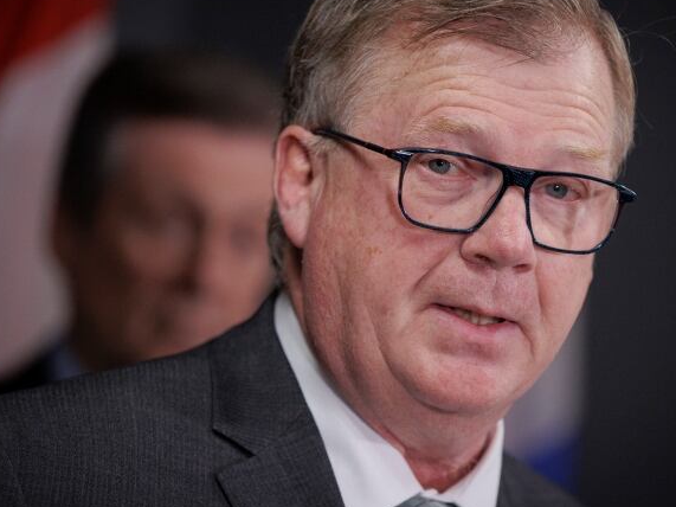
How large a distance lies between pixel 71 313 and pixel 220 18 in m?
1.42

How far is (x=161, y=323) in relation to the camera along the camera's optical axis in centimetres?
428

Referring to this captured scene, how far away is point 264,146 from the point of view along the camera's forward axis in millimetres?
4392

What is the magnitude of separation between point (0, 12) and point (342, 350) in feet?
10.3

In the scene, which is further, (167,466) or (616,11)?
(616,11)

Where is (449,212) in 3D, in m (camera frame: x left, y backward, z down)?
(-0.20, -2.03, -0.07)

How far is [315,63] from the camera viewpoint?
222cm

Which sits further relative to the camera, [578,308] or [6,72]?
[6,72]

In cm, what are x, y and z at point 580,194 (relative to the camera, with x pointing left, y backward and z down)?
(-47, -215, -11)

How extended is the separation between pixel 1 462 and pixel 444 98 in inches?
38.7

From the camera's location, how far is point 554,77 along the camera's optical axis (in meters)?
2.05

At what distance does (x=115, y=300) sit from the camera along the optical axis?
4339mm

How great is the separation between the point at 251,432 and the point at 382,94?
668mm

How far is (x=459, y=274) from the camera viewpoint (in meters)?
2.01

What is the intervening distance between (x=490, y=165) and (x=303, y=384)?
566mm

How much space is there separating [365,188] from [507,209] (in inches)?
10.6

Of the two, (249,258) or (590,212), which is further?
(249,258)

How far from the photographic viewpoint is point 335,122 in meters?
2.16

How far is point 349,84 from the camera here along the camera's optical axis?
83.8 inches

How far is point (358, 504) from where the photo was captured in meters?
2.06

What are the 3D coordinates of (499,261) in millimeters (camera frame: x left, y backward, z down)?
(-287, -2003, 14)
